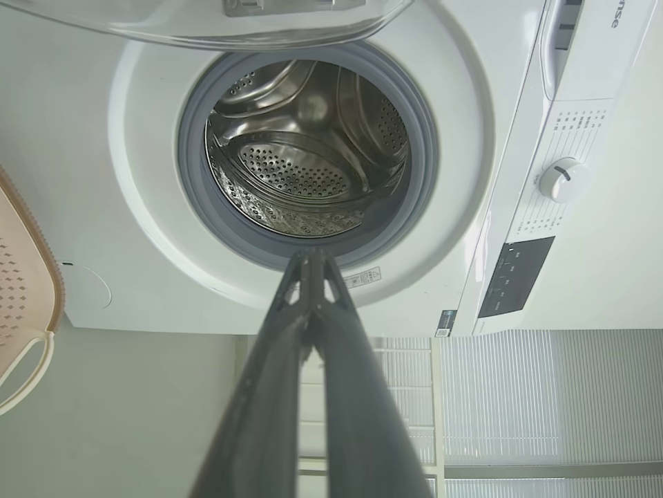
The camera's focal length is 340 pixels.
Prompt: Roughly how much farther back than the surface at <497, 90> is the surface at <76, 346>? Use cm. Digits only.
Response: 28.0

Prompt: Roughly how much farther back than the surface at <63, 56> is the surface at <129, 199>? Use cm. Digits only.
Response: 10.7

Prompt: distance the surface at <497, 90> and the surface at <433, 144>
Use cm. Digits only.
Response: 9.2

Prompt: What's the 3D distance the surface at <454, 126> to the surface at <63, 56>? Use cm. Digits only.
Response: 46.4

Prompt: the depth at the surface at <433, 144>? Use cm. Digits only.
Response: 44.1

